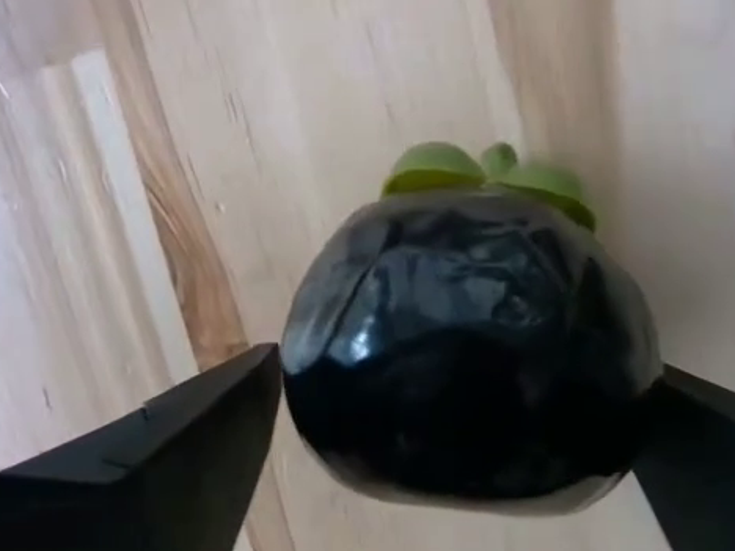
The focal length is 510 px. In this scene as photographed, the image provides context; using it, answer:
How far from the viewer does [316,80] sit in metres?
0.12

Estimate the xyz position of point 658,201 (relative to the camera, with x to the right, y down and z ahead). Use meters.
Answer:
(0.070, -0.018, 0.116)

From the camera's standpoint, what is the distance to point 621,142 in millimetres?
116

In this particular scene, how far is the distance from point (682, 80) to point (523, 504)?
0.335ft

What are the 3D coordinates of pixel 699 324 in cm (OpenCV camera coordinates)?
(8.1, 1.2, 11.8)

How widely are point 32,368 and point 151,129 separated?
0.241 ft

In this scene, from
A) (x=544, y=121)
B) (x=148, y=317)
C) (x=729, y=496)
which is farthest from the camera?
(x=148, y=317)

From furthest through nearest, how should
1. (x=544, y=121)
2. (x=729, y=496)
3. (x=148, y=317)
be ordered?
(x=148, y=317), (x=544, y=121), (x=729, y=496)

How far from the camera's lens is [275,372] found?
10.3 cm

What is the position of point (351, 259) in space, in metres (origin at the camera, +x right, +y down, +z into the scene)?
(-0.002, -0.002, 0.079)

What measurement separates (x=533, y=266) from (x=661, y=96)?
7.5 centimetres

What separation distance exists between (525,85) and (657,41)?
0.104ft

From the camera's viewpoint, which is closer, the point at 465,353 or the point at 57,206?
the point at 465,353

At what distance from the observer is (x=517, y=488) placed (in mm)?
70

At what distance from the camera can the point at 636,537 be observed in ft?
0.41

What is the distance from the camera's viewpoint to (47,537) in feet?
0.15

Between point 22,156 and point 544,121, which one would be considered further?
point 22,156

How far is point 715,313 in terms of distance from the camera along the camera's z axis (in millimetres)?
117

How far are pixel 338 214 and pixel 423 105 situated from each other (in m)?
0.03

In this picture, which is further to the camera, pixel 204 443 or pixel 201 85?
pixel 201 85

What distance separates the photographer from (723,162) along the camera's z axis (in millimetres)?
113

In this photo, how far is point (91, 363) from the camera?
142 mm
